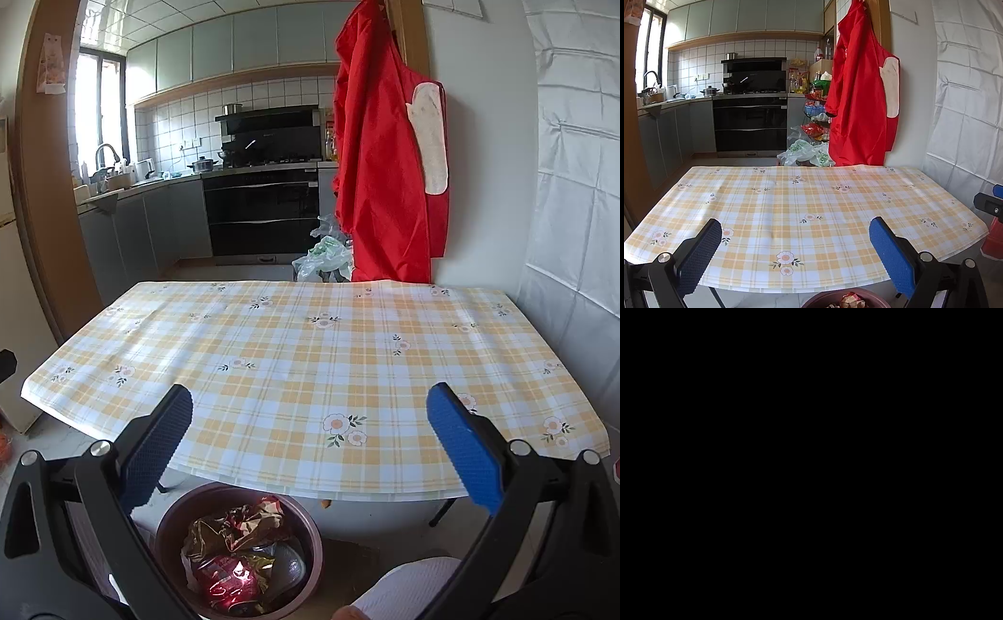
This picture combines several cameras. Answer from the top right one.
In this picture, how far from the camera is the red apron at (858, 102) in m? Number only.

0.78

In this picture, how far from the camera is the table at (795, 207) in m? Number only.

0.55

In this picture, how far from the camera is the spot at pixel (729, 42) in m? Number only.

2.12

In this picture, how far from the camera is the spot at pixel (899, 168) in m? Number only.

0.90

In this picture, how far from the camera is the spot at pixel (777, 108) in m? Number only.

2.08

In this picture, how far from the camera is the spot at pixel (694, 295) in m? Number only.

0.53

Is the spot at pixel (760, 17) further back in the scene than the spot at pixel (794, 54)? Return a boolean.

False

